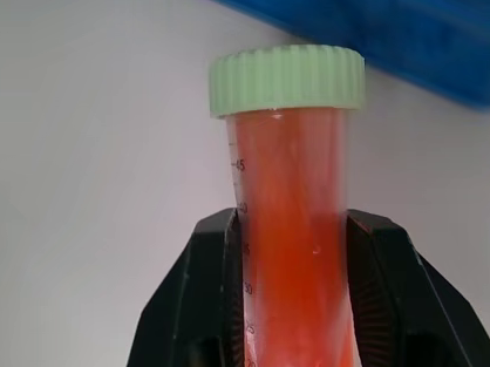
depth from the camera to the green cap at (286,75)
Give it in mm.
about 82 millimetres
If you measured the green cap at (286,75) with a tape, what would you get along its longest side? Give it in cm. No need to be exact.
about 3 centimetres
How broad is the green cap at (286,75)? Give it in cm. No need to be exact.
about 1 centimetre
